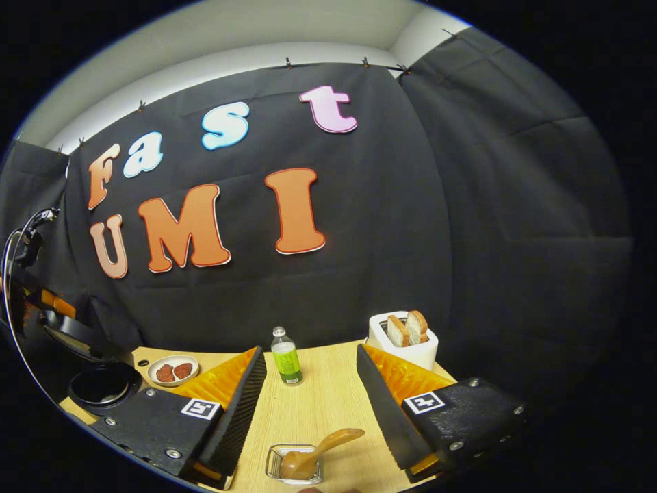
| depth reading for the point at (439, 368) | 43 cm |
| depth reading for the point at (348, 366) | 53 cm |
| depth reading for the point at (362, 262) | 71 cm |
| depth reading for the point at (480, 258) | 60 cm |
| depth reading for the point at (316, 251) | 69 cm |
